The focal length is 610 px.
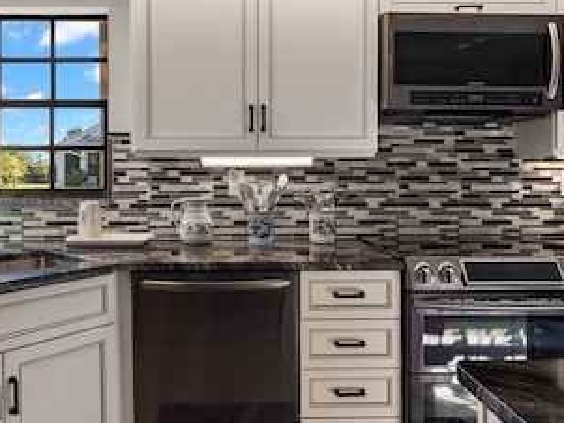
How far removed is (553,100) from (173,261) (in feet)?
5.62

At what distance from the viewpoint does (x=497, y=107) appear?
2.61 m

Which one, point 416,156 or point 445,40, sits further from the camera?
point 416,156

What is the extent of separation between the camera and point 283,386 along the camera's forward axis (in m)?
2.40

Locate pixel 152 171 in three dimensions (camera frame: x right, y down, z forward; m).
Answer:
(-0.64, -0.20, 2.97)

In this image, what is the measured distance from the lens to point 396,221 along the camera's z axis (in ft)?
10.1

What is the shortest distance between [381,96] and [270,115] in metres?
0.49

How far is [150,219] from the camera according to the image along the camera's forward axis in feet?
9.80

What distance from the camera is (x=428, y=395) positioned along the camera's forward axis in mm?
2420

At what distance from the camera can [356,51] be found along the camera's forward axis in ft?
8.63

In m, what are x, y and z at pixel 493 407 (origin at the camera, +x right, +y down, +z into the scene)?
(0.33, 0.31, 1.03)

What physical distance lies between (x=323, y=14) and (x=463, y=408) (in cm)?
167

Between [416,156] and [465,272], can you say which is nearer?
[465,272]

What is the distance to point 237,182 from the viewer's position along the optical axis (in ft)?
9.47

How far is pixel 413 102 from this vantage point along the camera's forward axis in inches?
101

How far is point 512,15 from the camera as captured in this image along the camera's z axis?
260 centimetres

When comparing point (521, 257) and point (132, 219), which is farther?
point (132, 219)

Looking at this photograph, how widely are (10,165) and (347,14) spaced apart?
1.82 m

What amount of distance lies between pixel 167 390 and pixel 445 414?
1.05 metres

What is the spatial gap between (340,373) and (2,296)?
127cm

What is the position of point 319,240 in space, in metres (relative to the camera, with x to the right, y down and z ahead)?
(0.16, 0.12, 2.74)
